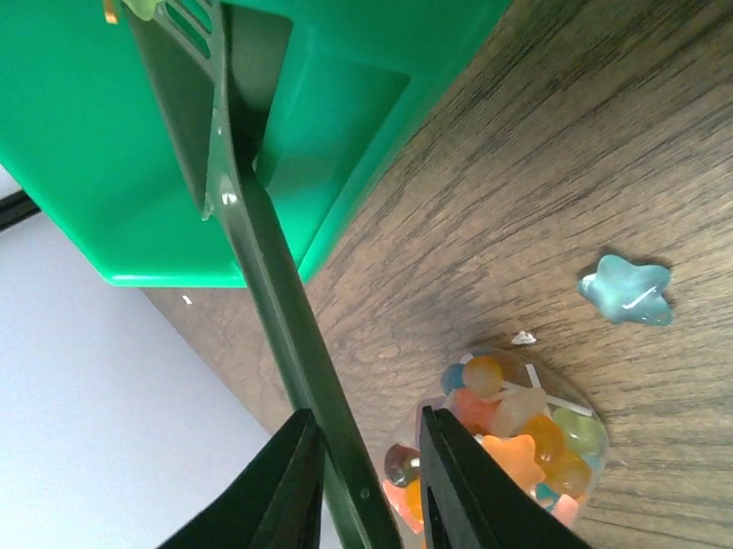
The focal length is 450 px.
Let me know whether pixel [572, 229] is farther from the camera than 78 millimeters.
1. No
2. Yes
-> 2
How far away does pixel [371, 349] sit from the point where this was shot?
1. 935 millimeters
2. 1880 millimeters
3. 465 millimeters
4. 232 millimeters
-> 4
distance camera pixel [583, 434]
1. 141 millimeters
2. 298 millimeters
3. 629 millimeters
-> 1
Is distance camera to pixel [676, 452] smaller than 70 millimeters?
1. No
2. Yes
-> 1
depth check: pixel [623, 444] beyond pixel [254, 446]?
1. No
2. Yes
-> 1
